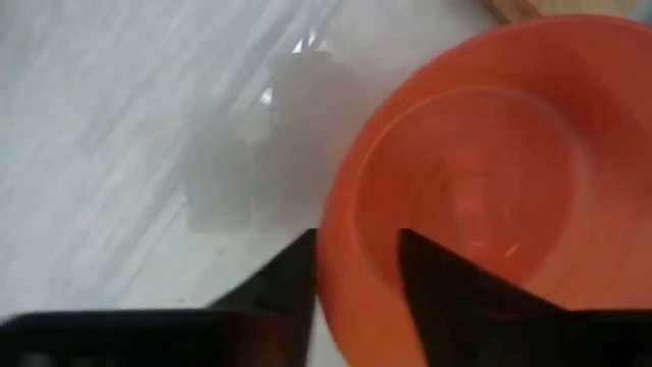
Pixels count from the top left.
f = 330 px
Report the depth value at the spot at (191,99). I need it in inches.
4.7in
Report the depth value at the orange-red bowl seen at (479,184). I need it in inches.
4.7in
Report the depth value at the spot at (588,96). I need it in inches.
4.0in
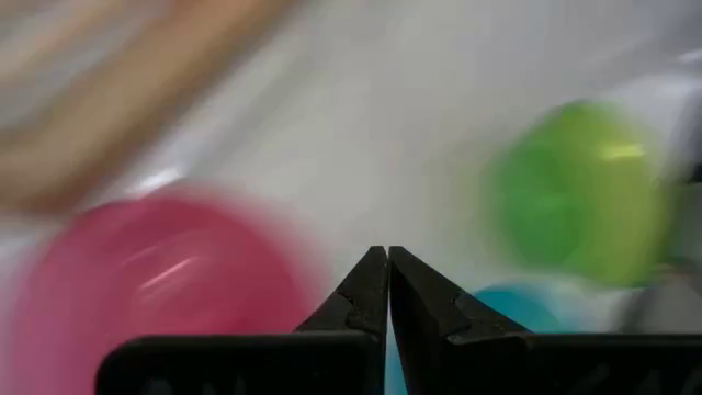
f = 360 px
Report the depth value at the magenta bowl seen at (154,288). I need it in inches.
7.0in
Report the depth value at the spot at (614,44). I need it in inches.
13.0in
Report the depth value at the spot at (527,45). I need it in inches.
11.5in
